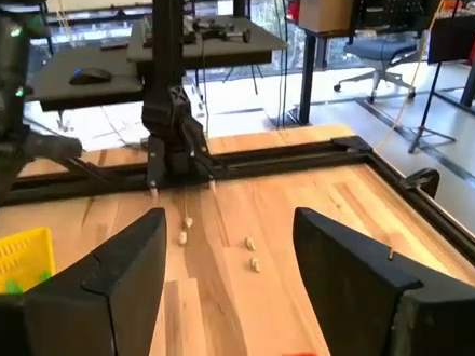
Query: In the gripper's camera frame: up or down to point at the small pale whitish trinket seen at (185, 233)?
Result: down
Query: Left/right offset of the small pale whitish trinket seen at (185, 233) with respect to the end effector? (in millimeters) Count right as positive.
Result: -37
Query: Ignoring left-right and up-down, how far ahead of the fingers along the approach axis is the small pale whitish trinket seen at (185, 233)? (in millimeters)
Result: 368
